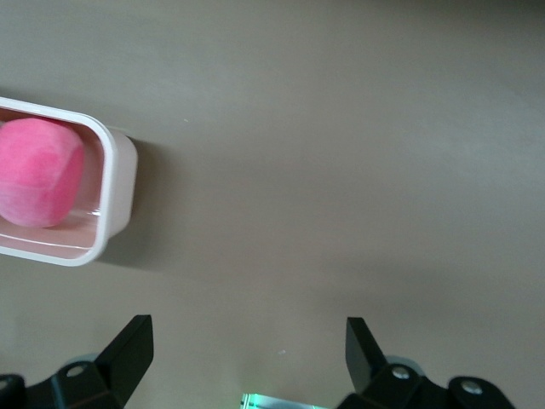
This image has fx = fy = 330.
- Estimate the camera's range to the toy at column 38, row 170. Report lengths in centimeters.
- 49.3 cm
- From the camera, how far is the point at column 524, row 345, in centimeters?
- 64.9 cm
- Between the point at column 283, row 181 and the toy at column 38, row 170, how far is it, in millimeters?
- 396 mm
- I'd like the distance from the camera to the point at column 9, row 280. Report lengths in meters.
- 0.677 m
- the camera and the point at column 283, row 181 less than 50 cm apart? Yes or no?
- no
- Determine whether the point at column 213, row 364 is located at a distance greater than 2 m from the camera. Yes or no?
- no
